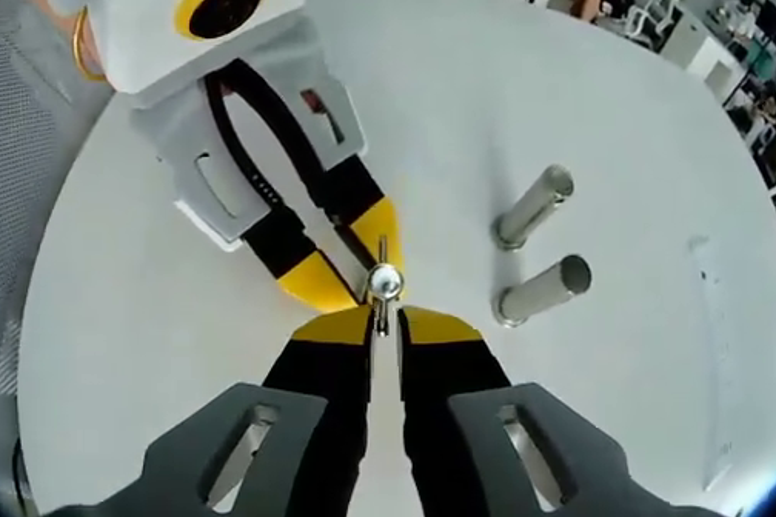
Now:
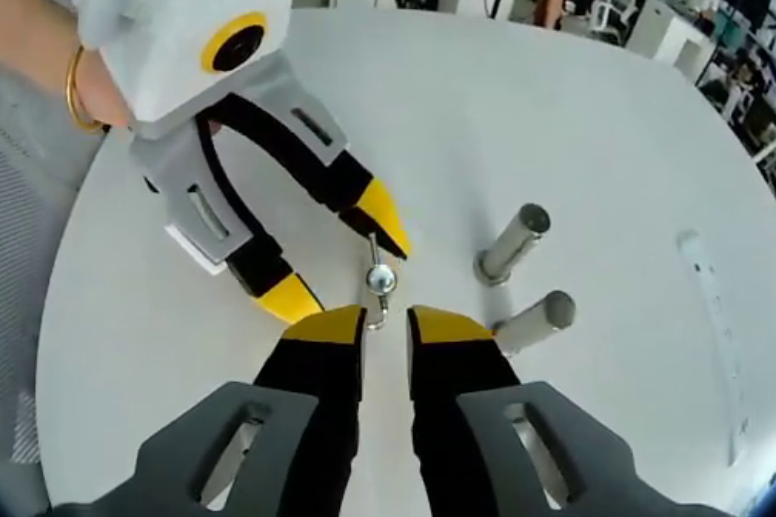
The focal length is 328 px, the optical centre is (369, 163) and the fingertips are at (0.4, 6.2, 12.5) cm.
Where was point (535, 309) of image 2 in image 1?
[548, 273]
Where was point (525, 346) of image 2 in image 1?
[534, 314]
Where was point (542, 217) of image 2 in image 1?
[566, 181]
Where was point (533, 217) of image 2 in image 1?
[557, 179]
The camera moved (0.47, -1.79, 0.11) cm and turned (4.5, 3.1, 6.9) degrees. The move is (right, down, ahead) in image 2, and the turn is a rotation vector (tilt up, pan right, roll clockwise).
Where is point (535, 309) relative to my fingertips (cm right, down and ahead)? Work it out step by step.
In image 1: (548, 273)
Lens distortion: too large to triangulate
Depth ≈ 12.6 cm
Right of the camera ≈ 7.6 cm
Down from the camera ≈ 6.7 cm
Offset = (right, down, depth) - fingertips = (7.6, 6.7, 12.6) - (0.4, 6.2, 12.5) = (7.2, 0.5, 0.1) cm
Between the fingers? no
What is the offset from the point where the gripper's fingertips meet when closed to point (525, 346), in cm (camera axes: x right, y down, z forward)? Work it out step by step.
In image 1: (534, 314)
Lens distortion: too large to triangulate
Depth ≈ 13.9 cm
Right of the camera ≈ 8.3 cm
Down from the camera ≈ 9.7 cm
Offset = (right, down, depth) - fingertips = (8.3, 9.7, 13.9) - (0.4, 6.2, 12.5) = (7.9, 3.5, 1.4) cm
Between the fingers? no
